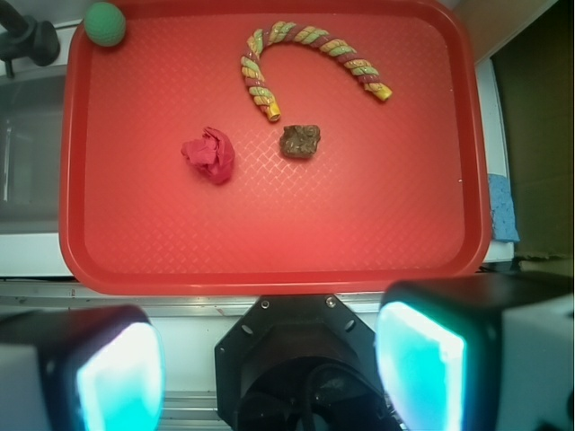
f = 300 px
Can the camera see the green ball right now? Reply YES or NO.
YES

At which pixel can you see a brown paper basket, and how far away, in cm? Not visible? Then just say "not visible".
not visible

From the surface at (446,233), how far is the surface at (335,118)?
approx. 15.3 centimeters

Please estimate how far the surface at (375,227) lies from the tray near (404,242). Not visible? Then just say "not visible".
approx. 3.1 centimeters

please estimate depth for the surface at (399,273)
approx. 27.3 centimeters

